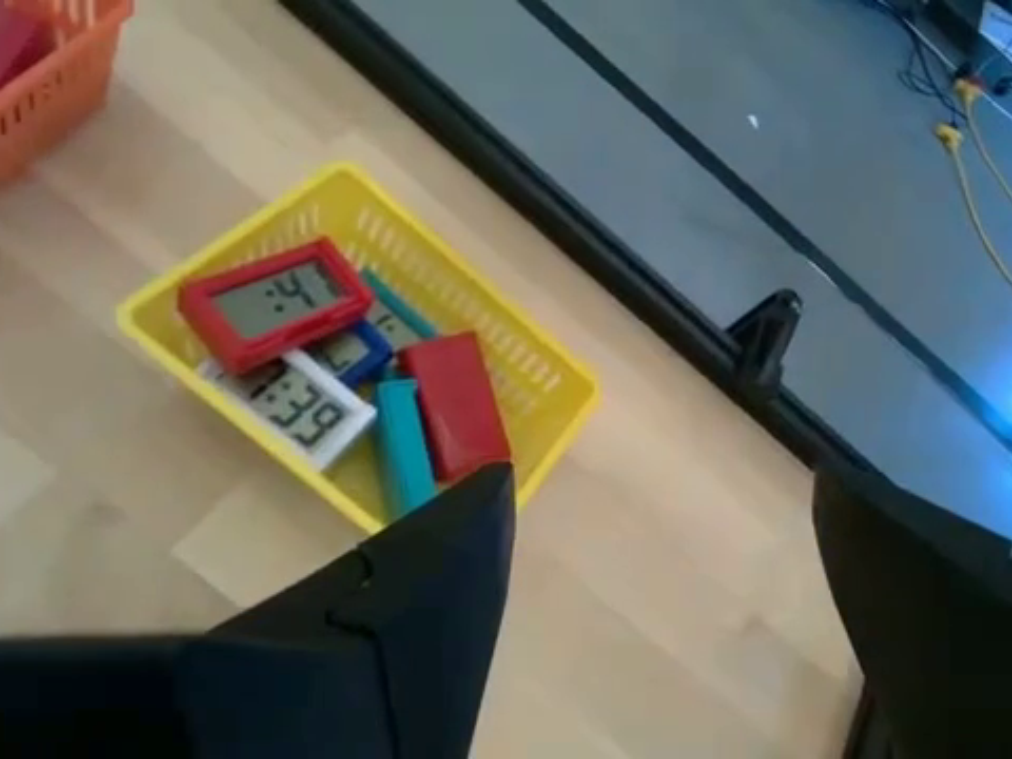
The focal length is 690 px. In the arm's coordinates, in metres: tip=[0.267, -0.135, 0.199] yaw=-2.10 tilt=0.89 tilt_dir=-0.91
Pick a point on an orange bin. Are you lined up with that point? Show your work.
Orange bin: at (36, 108)
Spot straight below the gripper: (416, 622)
Error right in the image ≈ -0.177 m
Error up in the image ≈ 0.176 m
Image right, in the arm's axes = (cos(yaw), sin(yaw)) = (cos(-2.10), sin(-2.10)) = (-0.505, -0.863)
Image up, in the arm's axes = (-sin(yaw), cos(yaw)) = (0.863, -0.505)
Move = error right * image right + error up * image up = -0.177 * (-0.505, -0.863) + 0.176 * (0.863, -0.505) = (0.241, 0.064) m
New position = tip + move = (0.267, -0.135) + (0.241, 0.064) = (0.508, -0.071) m
Distance to move = sqrt(0.241^2 + 0.064^2) = 0.249 m
Lined up (within 0.02 m)? 0.249 >= 0.02, so no
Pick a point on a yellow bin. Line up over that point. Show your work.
Yellow bin: at (342, 209)
Spot straight below the gripper: (416, 622)
Error right in the image ≈ -0.062 m
Error up in the image ≈ 0.165 m
Image right, in the arm's axes = (cos(yaw), sin(yaw)) = (cos(-2.10), sin(-2.10)) = (-0.505, -0.863)
Image up, in the arm's axes = (-sin(yaw), cos(yaw)) = (0.863, -0.505)
Move = error right * image right + error up * image up = -0.062 * (-0.505, -0.863) + 0.165 * (0.863, -0.505) = (0.174, -0.030) m
New position = tip + move = (0.267, -0.135) + (0.174, -0.030) = (0.441, -0.165) m
Distance to move = sqrt(0.174^2 + (-0.030)^2) = 0.177 m
Lined up before moving (within 0.02 m)? 0.177 >= 0.02, so no
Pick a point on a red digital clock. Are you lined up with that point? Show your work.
Red digital clock: at (266, 306)
Spot straight below the gripper: (416, 622)
Error right in the image ≈ -0.080 m
Error up in the image ≈ 0.105 m
Image right, in the arm's axes = (cos(yaw), sin(yaw)) = (cos(-2.10), sin(-2.10)) = (-0.505, -0.863)
Image up, in the arm's axes = (-sin(yaw), cos(yaw)) = (0.863, -0.505)
Move = error right * image right + error up * image up = -0.080 * (-0.505, -0.863) + 0.105 * (0.863, -0.505) = (0.131, 0.016) m
New position = tip + move = (0.267, -0.135) + (0.131, 0.016) = (0.398, -0.119) m
Distance to move = sqrt(0.131^2 + 0.016^2) = 0.132 m
Lined up (within 0.02 m)? 0.132 >= 0.02, so no
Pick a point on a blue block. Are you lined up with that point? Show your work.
Blue block: at (403, 452)
Spot straight below the gripper: (416, 622)
Error right in the image ≈ -0.020 m
Error up in the image ≈ 0.061 m
Image right, in the arm's axes = (cos(yaw), sin(yaw)) = (cos(-2.10), sin(-2.10)) = (-0.505, -0.863)
Image up, in the arm's axes = (-sin(yaw), cos(yaw)) = (0.863, -0.505)
Move = error right * image right + error up * image up = -0.020 * (-0.505, -0.863) + 0.061 * (0.863, -0.505) = (0.063, -0.014) m
New position = tip + move = (0.267, -0.135) + (0.063, -0.014) = (0.330, -0.149) m
Distance to move = sqrt(0.063^2 + (-0.014)^2) = 0.065 m
Lined up (within 0.02 m)? 0.065 >= 0.02, so no
